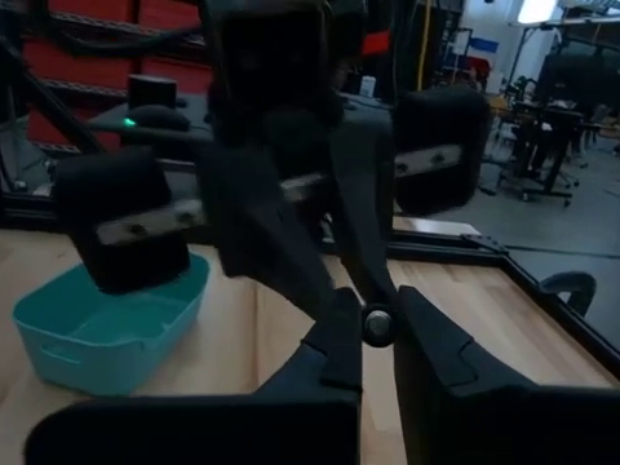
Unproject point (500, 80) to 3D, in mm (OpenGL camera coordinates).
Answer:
(2268, 1805, -4885)

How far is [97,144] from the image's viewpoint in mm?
514

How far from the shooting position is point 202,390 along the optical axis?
0.347 metres

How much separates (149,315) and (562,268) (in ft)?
10.240

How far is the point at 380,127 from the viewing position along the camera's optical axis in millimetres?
173

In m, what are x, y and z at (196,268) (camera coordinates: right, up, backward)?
(-0.112, -0.035, -0.424)

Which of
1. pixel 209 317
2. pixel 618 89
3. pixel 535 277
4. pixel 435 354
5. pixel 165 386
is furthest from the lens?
pixel 618 89

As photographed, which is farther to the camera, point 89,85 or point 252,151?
point 89,85

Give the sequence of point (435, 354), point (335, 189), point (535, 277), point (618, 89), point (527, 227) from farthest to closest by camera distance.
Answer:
point (618, 89) > point (527, 227) > point (535, 277) > point (335, 189) > point (435, 354)

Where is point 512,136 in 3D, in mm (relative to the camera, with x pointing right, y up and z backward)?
(2365, 1124, -4797)

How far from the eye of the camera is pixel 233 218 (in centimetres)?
16.7

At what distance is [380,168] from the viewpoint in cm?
17.6

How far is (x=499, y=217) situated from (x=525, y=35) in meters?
2.521

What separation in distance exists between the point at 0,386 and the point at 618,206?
18.760 ft

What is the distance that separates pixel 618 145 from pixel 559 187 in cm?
105.9

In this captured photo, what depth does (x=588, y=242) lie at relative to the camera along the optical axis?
3.421m

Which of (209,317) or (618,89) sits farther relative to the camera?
(618,89)

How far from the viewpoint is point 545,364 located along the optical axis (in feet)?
1.456

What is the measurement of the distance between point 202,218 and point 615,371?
0.487m

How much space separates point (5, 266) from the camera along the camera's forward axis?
46.5 cm

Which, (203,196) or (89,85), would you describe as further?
(89,85)

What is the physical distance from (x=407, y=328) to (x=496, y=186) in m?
4.934

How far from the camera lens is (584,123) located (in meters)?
4.156
